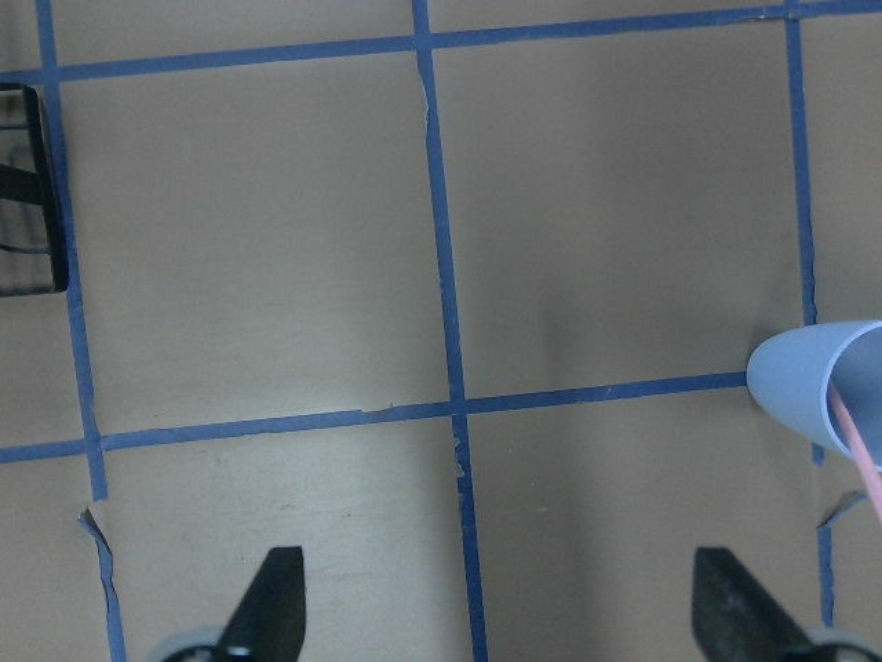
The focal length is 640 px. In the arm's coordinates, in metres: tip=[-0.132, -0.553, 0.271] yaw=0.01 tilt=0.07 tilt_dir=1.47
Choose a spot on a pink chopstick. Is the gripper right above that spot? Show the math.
Pink chopstick: at (862, 461)
Spot straight below the gripper: (460, 403)
Gap right in the picture ≈ 0.210 m
Gap up in the picture ≈ -0.018 m
Picture right, in the arm's axes = (cos(yaw), sin(yaw)) = (cos(0.01), sin(0.01)) = (1.000, 0.010)
Picture up, in the arm's axes = (-sin(yaw), cos(yaw)) = (-0.010, 1.000)
Move = gap right * picture right + gap up * picture up = 0.210 * (1.000, 0.010) + (-0.018) * (-0.010, 1.000) = (0.210, -0.016) m
Goal = tip + move = (-0.132, -0.553) + (0.210, -0.016) = (0.078, -0.569) m
Length of the move = sqrt(0.210^2 + (-0.016)^2) = 0.211 m
Lined up (within 0.02 m)? 0.211 >= 0.02, so no
